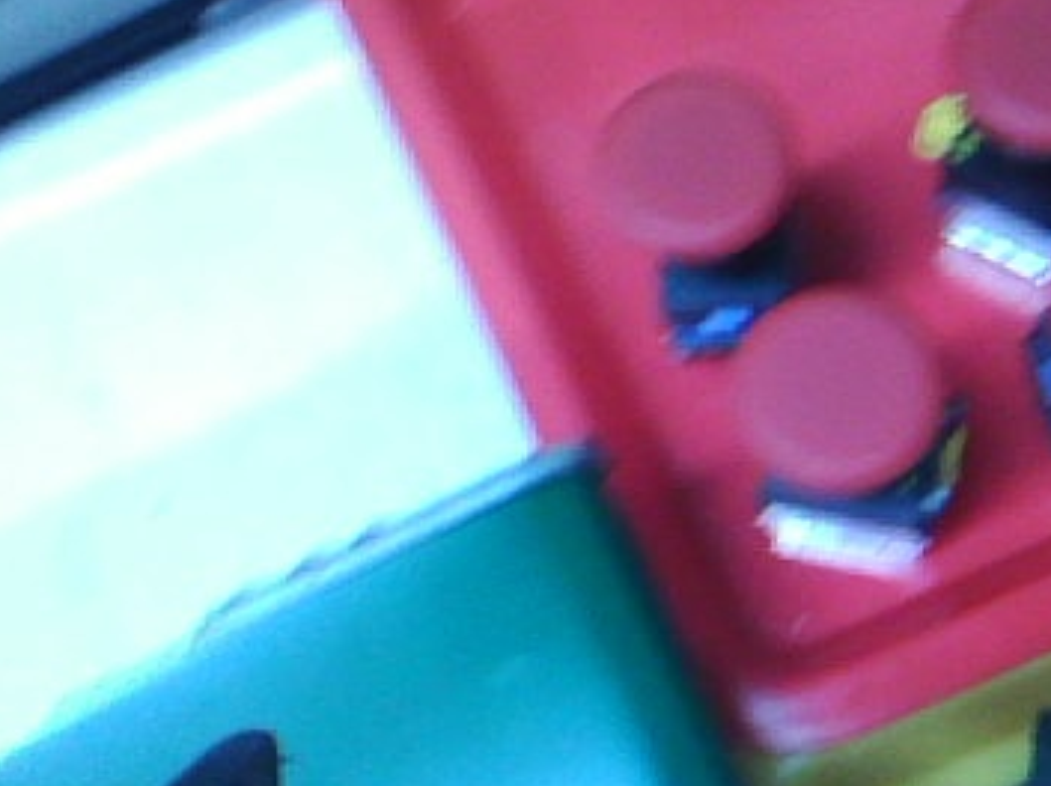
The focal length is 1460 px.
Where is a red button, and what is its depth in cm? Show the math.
Position in the image: (841, 385)
Endpoints: (792, 299), (884, 483)
Size in pixels = √((884 − 792)² + (483 − 299)²) = 206 px
Physical size ≈ 3.6 cm
Distance = focal length × physical size / size in pixels = 1460 × 3.6 / 206 = 25.5 cm
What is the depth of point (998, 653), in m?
0.286
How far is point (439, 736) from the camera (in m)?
0.259
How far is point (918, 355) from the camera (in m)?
0.255
